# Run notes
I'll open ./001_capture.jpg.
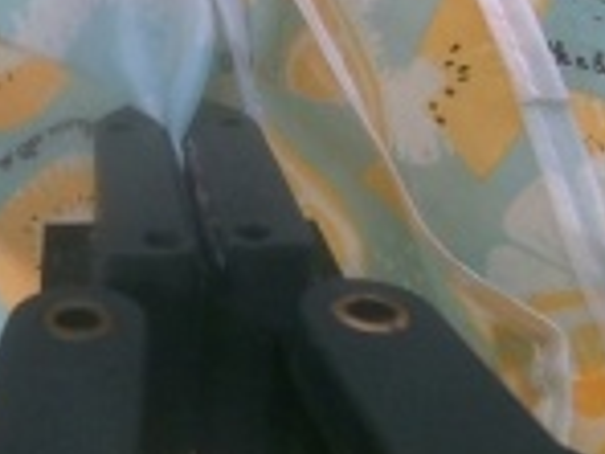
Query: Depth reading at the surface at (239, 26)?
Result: Close to 0.156 meters.
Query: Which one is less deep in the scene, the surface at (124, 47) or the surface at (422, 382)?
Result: The surface at (422, 382), I think.
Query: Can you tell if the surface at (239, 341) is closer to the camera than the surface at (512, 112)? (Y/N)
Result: Y
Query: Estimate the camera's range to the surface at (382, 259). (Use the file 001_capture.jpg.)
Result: Looks like 0.188 meters.
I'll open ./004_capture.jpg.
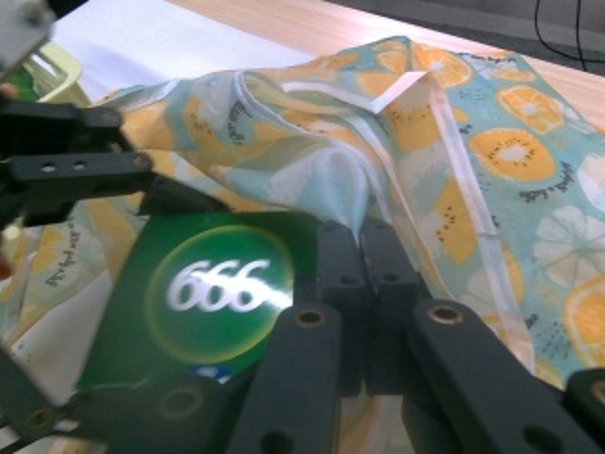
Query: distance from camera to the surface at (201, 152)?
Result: About 0.179 meters.
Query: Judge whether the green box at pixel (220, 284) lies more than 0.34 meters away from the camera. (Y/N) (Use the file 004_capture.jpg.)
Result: N
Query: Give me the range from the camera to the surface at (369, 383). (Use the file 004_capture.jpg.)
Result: About 0.079 meters from the camera.
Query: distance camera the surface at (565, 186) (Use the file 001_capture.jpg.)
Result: I'd estimate 0.194 meters.
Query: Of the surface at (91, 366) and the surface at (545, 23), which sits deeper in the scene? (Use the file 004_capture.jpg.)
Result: the surface at (545, 23)
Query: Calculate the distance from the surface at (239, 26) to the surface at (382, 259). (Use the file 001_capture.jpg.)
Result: About 0.058 meters, straight-line.
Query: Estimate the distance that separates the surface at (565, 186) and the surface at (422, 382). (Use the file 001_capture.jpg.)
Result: Close to 0.134 meters.
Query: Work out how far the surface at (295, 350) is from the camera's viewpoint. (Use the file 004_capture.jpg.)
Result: Its depth is about 0.062 meters.
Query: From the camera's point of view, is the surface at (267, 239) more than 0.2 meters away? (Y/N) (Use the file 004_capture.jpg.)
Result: N
